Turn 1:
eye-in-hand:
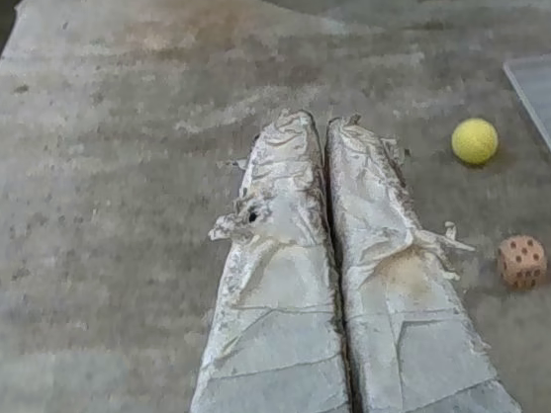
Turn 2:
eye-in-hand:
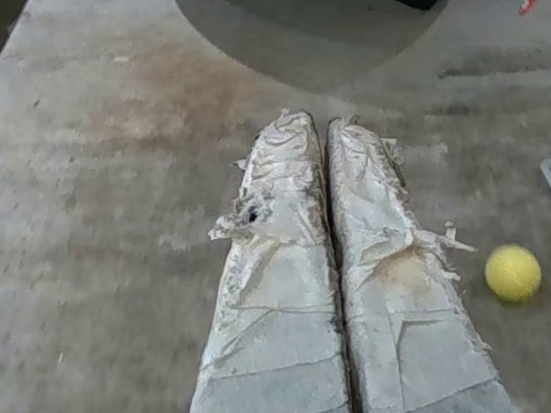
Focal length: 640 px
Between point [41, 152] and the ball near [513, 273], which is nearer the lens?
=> the ball near [513, 273]
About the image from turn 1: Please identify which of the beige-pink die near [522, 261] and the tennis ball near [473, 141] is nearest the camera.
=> the beige-pink die
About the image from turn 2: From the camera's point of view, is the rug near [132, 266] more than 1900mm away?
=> no
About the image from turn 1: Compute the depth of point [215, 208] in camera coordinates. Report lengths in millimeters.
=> about 935mm
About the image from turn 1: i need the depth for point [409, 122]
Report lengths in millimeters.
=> about 1028mm
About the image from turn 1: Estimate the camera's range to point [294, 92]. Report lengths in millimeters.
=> about 1085mm
